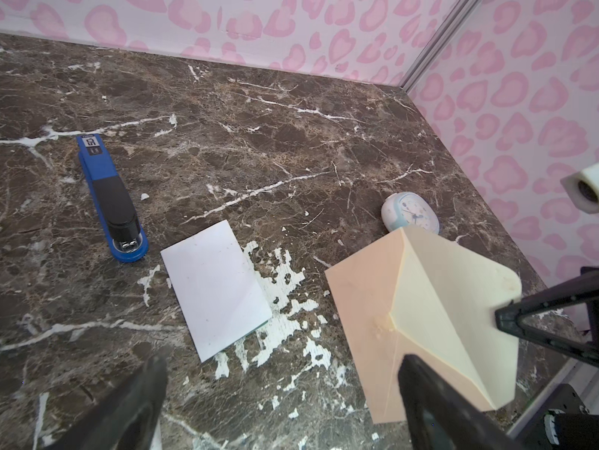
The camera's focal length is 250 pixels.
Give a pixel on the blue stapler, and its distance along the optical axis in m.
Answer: 111,203, 0.245 meters
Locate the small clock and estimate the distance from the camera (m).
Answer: 410,212, 0.443 meters
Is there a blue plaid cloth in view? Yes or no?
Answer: no
